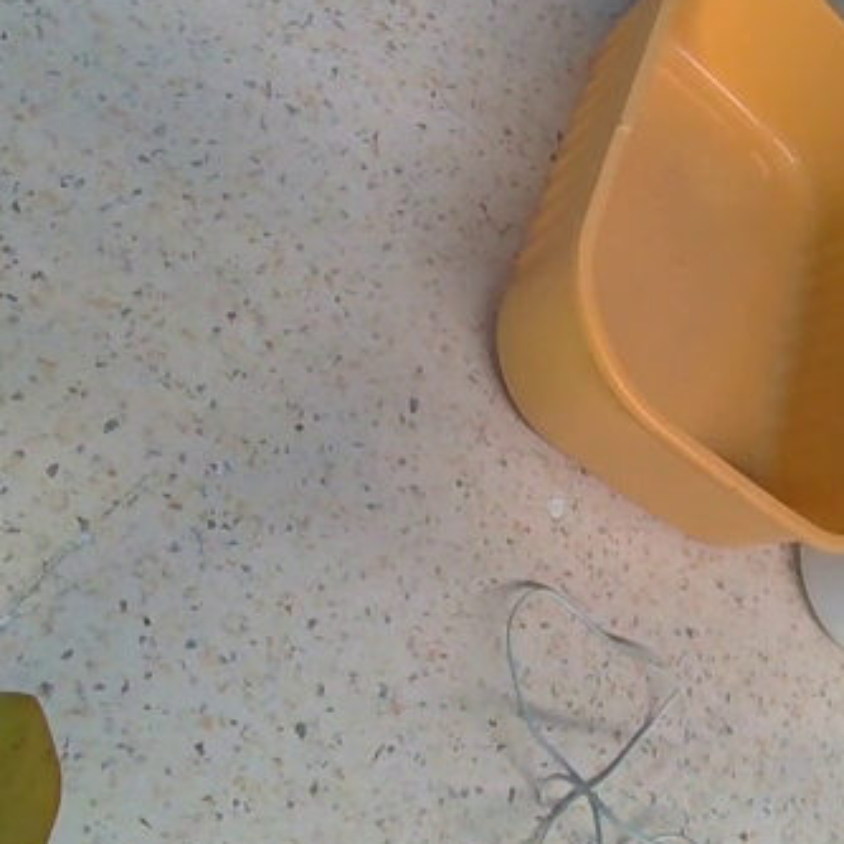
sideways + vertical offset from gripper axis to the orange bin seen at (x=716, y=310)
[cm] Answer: 7.3 cm to the right and 8.8 cm down
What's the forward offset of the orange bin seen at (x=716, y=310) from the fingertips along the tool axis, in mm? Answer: about 326 mm
